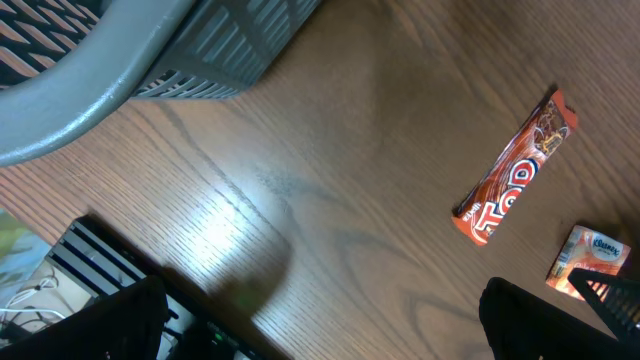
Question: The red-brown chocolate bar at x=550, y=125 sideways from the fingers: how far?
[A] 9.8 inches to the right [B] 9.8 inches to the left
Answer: [A] 9.8 inches to the right

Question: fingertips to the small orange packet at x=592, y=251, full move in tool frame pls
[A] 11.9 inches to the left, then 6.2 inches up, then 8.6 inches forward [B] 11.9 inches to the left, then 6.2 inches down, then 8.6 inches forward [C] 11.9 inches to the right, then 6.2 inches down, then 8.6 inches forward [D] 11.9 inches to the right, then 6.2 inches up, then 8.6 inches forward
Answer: [C] 11.9 inches to the right, then 6.2 inches down, then 8.6 inches forward

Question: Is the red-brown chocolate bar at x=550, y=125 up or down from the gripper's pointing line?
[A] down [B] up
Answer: [A] down

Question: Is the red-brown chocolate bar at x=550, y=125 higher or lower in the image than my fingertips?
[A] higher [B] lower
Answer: [A] higher

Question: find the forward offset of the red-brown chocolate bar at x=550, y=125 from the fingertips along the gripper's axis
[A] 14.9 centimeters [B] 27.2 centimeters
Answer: [B] 27.2 centimeters

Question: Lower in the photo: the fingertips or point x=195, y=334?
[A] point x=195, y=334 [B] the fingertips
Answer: [A] point x=195, y=334

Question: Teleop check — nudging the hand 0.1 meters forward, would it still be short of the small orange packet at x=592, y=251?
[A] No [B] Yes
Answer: [B] Yes

